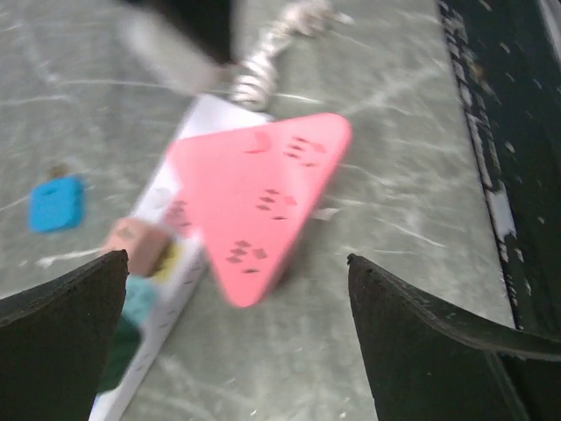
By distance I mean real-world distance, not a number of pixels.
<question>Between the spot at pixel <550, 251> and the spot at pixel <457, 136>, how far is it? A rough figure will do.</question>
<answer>99 mm.</answer>
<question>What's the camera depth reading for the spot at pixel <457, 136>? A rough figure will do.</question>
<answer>290 mm.</answer>
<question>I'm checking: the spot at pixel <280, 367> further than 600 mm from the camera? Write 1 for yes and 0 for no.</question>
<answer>0</answer>
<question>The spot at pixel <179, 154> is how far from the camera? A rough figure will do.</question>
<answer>282 mm.</answer>
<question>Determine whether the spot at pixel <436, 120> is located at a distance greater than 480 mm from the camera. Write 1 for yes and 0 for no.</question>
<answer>0</answer>
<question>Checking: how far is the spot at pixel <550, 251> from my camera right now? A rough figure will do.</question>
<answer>255 mm.</answer>
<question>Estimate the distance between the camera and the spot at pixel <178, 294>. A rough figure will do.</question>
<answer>311 mm.</answer>
